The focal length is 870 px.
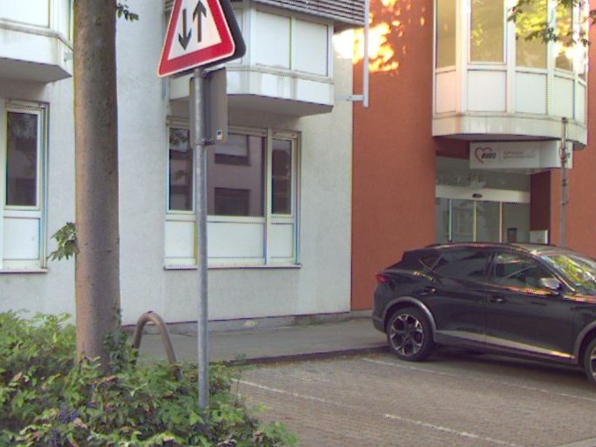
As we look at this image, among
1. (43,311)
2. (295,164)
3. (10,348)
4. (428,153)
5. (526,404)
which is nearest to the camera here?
(10,348)

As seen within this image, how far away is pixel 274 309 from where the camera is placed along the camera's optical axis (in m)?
14.1

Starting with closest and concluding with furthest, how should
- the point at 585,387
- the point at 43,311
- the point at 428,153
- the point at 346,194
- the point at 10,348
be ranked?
the point at 10,348 < the point at 43,311 < the point at 585,387 < the point at 346,194 < the point at 428,153

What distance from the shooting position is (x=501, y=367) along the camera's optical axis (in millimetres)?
10852

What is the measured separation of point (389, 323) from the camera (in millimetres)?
11865

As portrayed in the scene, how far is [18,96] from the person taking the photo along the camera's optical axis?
425 inches

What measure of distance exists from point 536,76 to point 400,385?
9.98 meters

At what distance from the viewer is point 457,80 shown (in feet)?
55.6

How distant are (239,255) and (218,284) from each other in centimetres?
66

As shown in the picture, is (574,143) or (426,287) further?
(574,143)

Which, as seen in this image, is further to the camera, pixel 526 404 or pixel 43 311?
pixel 526 404

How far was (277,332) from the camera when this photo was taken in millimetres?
12298

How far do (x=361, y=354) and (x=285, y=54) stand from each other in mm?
4259

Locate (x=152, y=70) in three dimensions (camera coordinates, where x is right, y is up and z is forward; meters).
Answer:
(-0.91, 0.92, 5.37)

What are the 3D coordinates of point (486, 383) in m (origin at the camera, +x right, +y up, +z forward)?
(1.96, -1.63, 9.66)

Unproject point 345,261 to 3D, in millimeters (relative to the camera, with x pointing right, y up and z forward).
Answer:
(790, -647, 15646)

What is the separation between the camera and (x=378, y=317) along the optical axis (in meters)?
12.0

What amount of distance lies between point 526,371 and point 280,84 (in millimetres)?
4922

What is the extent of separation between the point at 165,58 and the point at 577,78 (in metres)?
15.3

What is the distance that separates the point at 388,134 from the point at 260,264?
13.5 feet

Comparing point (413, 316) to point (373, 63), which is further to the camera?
point (373, 63)

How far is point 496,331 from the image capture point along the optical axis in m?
10.8

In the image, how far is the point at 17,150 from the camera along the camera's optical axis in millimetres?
13369
